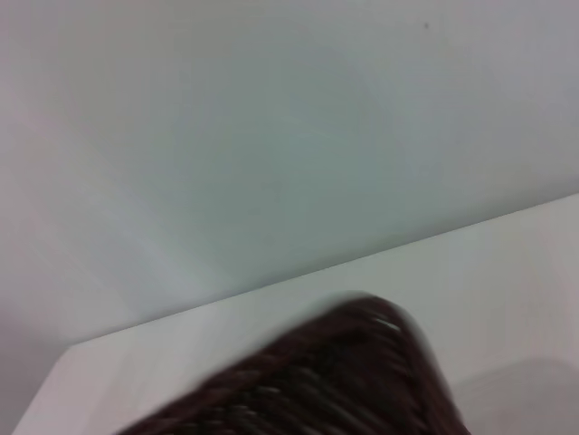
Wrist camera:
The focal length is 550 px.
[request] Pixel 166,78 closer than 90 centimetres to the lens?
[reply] yes
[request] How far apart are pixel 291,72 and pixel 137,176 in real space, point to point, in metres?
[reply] Looks like 0.170 metres.
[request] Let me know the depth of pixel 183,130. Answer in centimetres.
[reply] 44.0 centimetres.
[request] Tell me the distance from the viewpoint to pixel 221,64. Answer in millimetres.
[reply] It's 400 millimetres away.
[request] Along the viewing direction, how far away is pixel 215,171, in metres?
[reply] Depth: 0.470 metres.
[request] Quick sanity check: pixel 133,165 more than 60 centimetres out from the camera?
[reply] no
